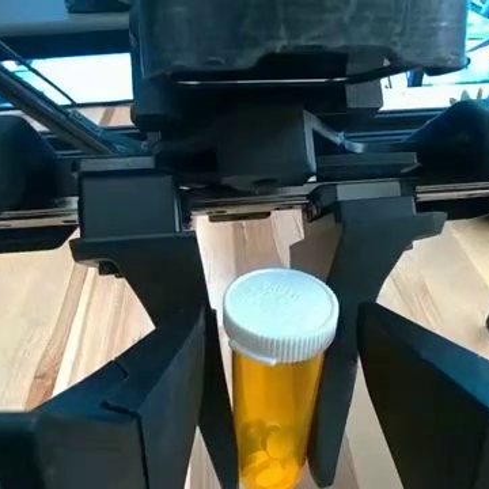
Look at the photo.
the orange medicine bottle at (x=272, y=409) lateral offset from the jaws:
0.5cm to the left
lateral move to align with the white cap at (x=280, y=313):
0.3cm to the left
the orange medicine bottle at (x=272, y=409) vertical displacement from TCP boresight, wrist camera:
1.6cm down
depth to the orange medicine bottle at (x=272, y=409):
10.2cm
